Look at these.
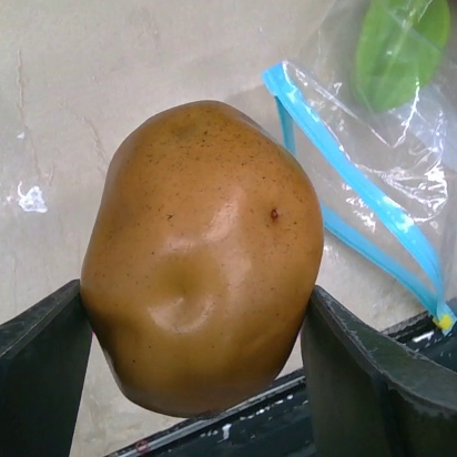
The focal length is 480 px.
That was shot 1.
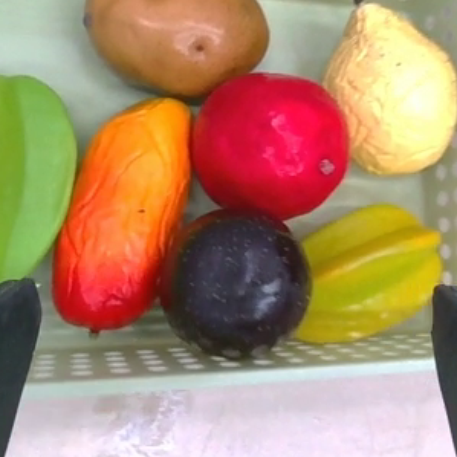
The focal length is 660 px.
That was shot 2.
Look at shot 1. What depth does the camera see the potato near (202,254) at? 115 mm
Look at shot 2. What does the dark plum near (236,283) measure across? 61 mm
